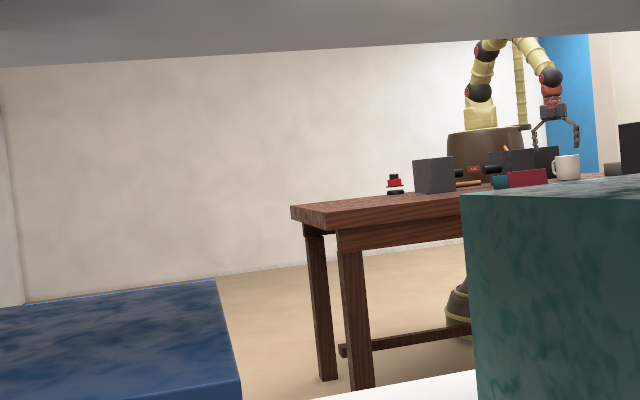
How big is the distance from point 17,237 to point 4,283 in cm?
60.7

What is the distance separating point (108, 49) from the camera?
66.9cm

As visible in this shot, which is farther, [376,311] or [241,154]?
[241,154]

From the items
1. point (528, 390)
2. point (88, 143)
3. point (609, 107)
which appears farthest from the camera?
point (88, 143)

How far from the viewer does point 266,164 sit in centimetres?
575.9

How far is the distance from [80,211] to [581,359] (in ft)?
17.946

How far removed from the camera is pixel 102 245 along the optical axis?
214.76 inches

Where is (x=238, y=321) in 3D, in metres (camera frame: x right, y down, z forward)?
(-0.520, 0.775, 3.770)

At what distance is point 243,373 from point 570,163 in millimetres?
1688

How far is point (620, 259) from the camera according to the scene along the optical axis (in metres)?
0.439

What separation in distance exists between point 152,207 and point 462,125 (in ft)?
10.638

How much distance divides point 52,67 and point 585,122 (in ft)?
16.505

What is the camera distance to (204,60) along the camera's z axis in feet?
18.412

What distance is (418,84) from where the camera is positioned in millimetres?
6071

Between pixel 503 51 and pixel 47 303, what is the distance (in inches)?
248.77

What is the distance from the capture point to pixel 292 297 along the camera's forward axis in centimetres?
434.3

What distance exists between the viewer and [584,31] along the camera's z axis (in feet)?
2.789

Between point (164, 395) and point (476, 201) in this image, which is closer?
point (164, 395)

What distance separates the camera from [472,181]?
8.556ft

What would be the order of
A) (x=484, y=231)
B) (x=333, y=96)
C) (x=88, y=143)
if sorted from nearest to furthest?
(x=484, y=231), (x=88, y=143), (x=333, y=96)

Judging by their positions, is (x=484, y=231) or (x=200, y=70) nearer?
(x=484, y=231)

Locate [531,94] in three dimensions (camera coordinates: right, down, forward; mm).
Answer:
(2271, -1133, 6344)

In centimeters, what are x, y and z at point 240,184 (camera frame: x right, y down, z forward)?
(-76.8, -15.0, 571.0)
